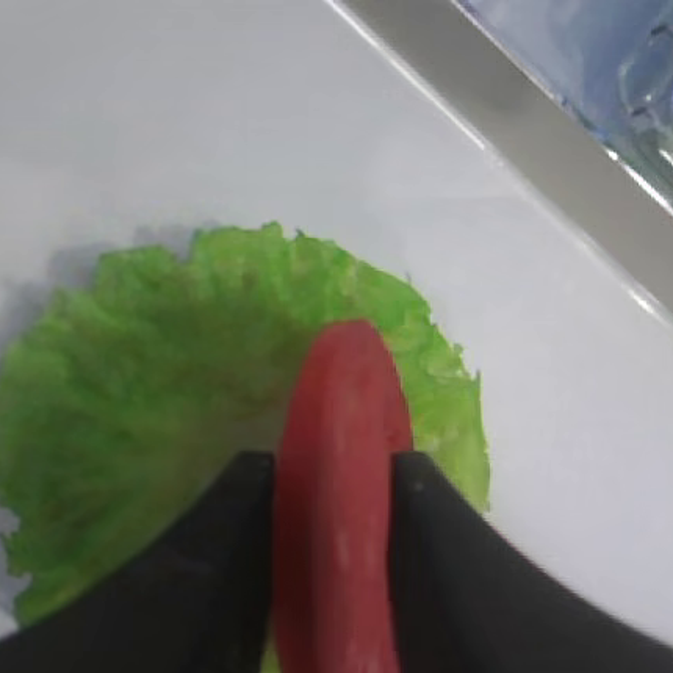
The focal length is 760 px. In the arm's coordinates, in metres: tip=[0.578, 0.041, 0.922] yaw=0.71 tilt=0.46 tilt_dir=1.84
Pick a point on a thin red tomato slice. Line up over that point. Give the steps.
Thin red tomato slice: pixel (349, 418)
Spot straight below the gripper: (335, 508)
Offset right in the picture ~ 0.001 m
Offset up in the picture ~ 0.015 m
Picture right, in the arm's axes = (cos(yaw), sin(yaw)) = (cos(0.71), sin(0.71)) = (0.758, 0.652)
Picture up, in the arm's axes = (-sin(yaw), cos(yaw)) = (-0.652, 0.758)
Move = offset right * picture right + offset up * picture up = 0.001 * (0.758, 0.652) + 0.015 * (-0.652, 0.758) = (-0.009, 0.012) m
Goal = tip + move = (0.578, 0.041) + (-0.009, 0.012) = (0.569, 0.053) m
Distance to move = sqrt((-0.009)**2 + 0.012**2) = 0.015 m
Lined up before the move (within 0.02 m)? 0.015 < 0.02, so yes
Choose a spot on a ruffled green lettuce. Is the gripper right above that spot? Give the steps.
Ruffled green lettuce: pixel (157, 371)
Spot straight below the gripper: (335, 508)
Offset right in the picture ~ -0.029 m
Offset up in the picture ~ 0.022 m
Picture right, in the arm's axes = (cos(yaw), sin(yaw)) = (cos(0.71), sin(0.71)) = (0.758, 0.652)
Picture up, in the arm's axes = (-sin(yaw), cos(yaw)) = (-0.652, 0.758)
Move = offset right * picture right + offset up * picture up = -0.029 * (0.758, 0.652) + 0.022 * (-0.652, 0.758) = (-0.036, -0.002) m
Goal = tip + move = (0.578, 0.041) + (-0.036, -0.002) = (0.542, 0.039) m
Distance to move = sqrt((-0.036)**2 + (-0.002)**2) = 0.036 m
Lined up (within 0.02 m)? 0.036 >= 0.02, so no
